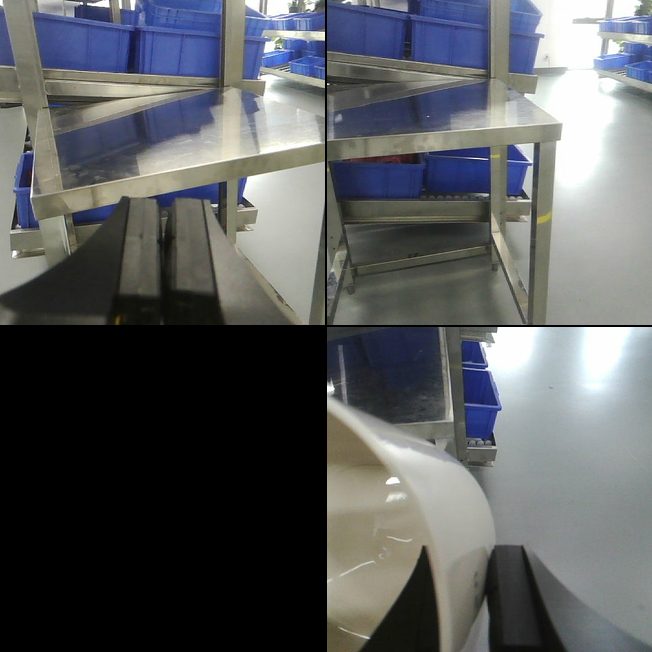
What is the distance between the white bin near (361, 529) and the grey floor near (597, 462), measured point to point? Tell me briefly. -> It comes to 1.55 metres.
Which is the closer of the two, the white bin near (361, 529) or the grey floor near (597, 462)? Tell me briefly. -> Should be the white bin.
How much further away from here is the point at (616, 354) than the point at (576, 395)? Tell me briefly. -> It's 0.38 metres farther away.
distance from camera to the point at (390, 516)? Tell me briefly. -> Somewhere near 0.17 metres.
